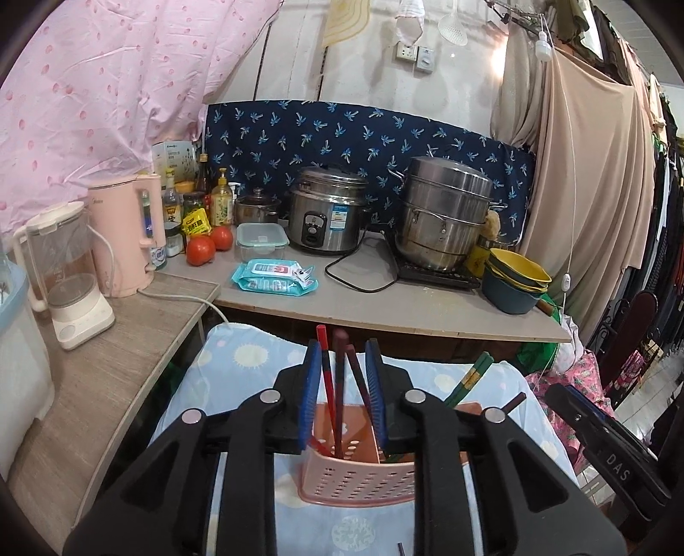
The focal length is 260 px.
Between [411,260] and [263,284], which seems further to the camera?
[411,260]

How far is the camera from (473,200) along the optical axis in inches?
25.63

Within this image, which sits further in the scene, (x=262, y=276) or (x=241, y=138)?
(x=241, y=138)

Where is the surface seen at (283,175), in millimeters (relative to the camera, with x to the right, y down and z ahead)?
(-245, -419, 1005)

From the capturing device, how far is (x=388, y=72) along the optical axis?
2.840 feet

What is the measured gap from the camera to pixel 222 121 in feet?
2.861

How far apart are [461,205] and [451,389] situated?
1.584 ft

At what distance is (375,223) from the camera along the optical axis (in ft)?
3.643

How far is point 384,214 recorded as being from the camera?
1.087 metres

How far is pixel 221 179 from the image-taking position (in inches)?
32.05

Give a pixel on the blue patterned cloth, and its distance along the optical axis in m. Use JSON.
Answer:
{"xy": [240, 362], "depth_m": 0.411}

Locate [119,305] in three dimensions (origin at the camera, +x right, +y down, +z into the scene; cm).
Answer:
(-45.7, 5.7, 39.1)

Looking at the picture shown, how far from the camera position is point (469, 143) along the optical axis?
893 millimetres

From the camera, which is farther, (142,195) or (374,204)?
(374,204)

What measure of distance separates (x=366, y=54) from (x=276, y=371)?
1.210 meters

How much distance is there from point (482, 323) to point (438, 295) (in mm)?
157

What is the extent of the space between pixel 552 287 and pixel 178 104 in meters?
1.849

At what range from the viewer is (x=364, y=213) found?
0.833m
